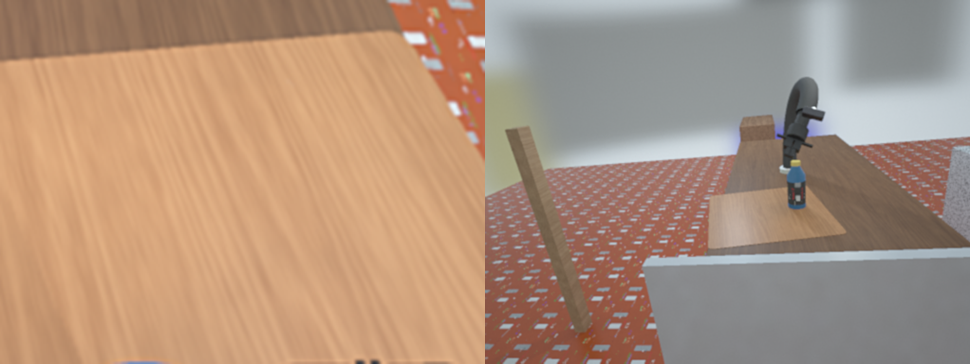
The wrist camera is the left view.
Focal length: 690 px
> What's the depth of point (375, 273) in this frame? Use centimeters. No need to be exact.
about 37 cm
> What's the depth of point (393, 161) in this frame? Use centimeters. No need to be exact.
about 42 cm
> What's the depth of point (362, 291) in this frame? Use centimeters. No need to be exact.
about 36 cm
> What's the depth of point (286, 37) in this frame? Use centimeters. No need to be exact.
about 44 cm
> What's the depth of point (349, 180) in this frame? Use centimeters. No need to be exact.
about 40 cm
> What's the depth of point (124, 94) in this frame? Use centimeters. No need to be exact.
about 37 cm
